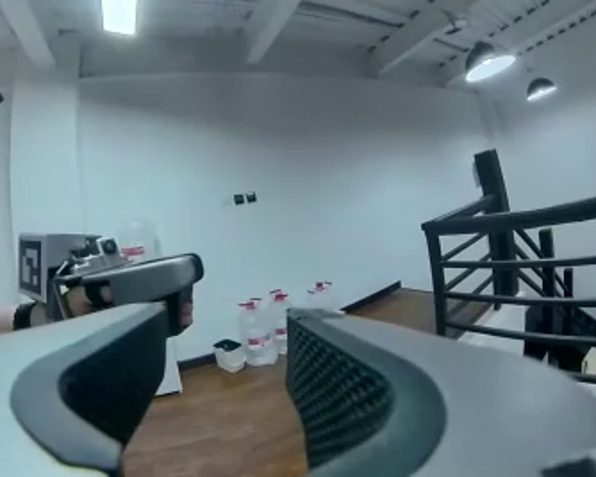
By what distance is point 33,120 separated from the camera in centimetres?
123.3

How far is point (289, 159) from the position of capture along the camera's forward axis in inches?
101.73

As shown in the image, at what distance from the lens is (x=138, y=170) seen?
6.052 ft

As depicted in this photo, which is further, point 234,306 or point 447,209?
point 447,209

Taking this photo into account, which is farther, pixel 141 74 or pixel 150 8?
pixel 141 74

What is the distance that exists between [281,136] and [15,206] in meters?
2.403

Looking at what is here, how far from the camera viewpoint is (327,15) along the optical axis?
212.9 cm

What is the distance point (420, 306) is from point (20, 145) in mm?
3811

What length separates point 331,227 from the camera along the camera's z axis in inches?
111.85

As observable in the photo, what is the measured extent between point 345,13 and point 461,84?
3585 millimetres

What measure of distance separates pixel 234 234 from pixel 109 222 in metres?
1.057

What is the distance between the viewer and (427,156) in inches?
145.34

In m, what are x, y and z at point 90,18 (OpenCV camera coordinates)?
(-1.608, -1.735, 1.247)

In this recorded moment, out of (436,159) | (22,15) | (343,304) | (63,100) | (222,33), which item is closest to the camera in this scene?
(22,15)

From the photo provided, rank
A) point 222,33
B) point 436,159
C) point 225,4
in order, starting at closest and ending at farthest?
point 225,4
point 222,33
point 436,159

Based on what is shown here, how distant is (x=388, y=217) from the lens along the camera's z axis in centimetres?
325.6

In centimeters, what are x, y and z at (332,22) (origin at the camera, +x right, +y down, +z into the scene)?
(50.0, -221.2, 231.4)

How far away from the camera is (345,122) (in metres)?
2.939

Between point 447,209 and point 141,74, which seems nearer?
point 141,74

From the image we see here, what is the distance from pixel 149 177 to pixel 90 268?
79.61 inches

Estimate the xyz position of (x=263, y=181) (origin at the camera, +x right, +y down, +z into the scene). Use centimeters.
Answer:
(-31.2, -52.4, 244.3)

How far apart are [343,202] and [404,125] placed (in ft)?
5.121

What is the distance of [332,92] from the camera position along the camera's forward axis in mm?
2851
